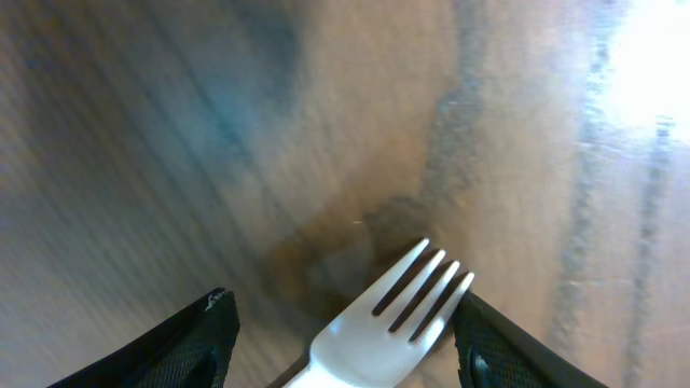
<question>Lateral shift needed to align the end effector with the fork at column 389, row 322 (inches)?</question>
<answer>I need to move sideways to line up with the fork at column 389, row 322, and the move is 0.5 inches to the right.</answer>
